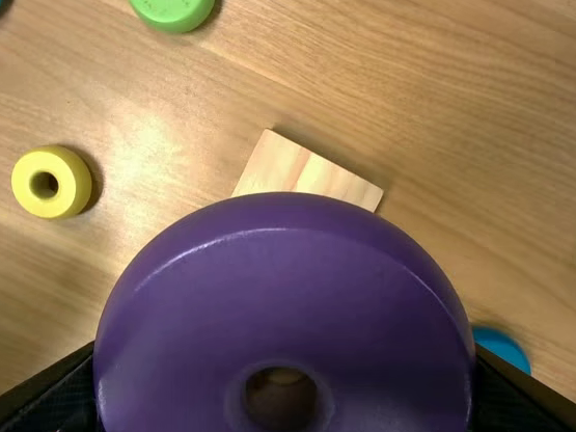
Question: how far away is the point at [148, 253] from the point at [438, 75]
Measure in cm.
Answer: About 23.8 centimeters.

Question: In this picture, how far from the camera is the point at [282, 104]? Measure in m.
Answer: About 0.259 meters.

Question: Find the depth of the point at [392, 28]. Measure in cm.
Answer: About 24.8 centimeters.

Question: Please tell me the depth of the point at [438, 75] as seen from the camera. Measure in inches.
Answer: About 10.0 inches.

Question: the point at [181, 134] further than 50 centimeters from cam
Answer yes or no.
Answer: No.

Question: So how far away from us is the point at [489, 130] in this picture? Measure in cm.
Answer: About 25.8 centimeters.

